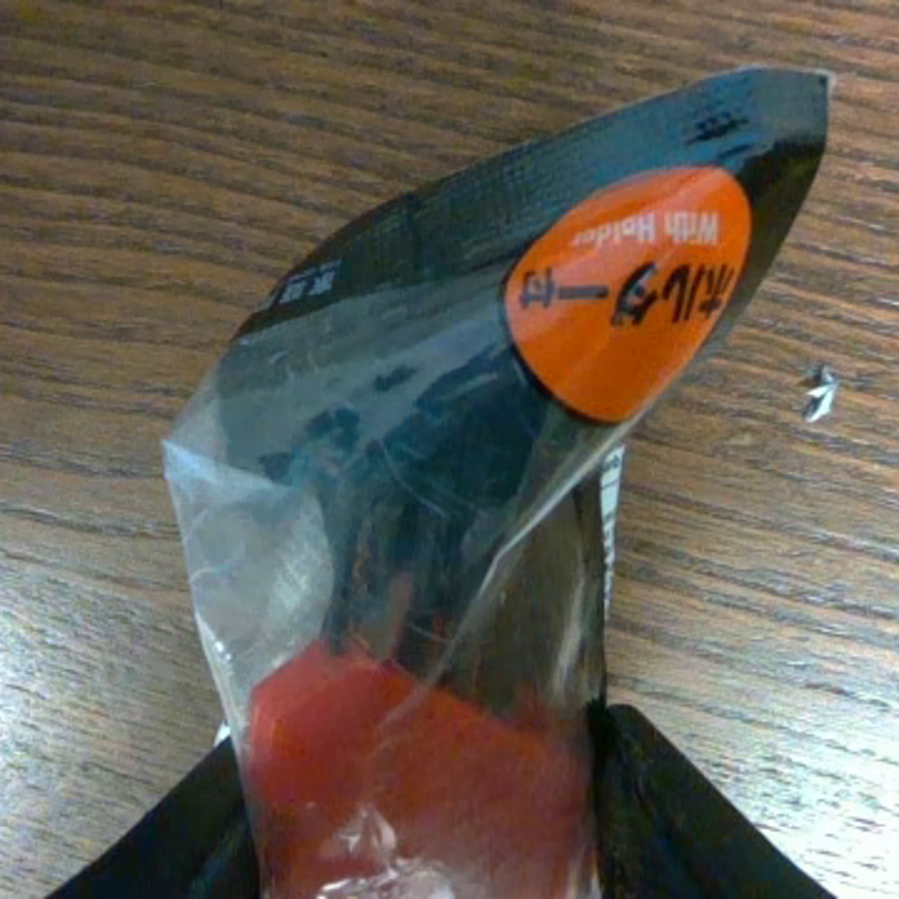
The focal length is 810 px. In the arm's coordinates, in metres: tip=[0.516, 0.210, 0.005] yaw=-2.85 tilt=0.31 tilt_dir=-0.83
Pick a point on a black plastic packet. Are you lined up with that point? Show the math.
Black plastic packet: pixel (393, 448)
Where the gripper would land: (443, 744)
Gap right in the picture ~ -0.002 m
Gap up in the picture ~ 0.038 m
Picture right, in the arm's axes = (cos(yaw), sin(yaw)) = (cos(-2.85), sin(-2.85)) = (-0.958, -0.287)
Picture up, in the arm's axes = (-sin(yaw), cos(yaw)) = (0.287, -0.958)
Move = gap right * picture right + gap up * picture up = -0.002 * (-0.958, -0.287) + 0.038 * (0.287, -0.958) = (0.013, -0.036) m
Goal = tip + move = (0.516, 0.210) + (0.013, -0.036) = (0.529, 0.174) m
Distance to move = sqrt(0.013**2 + (-0.036)**2) = 0.038 m
Lined up (within 0.02 m)? 0.038 >= 0.02, so no
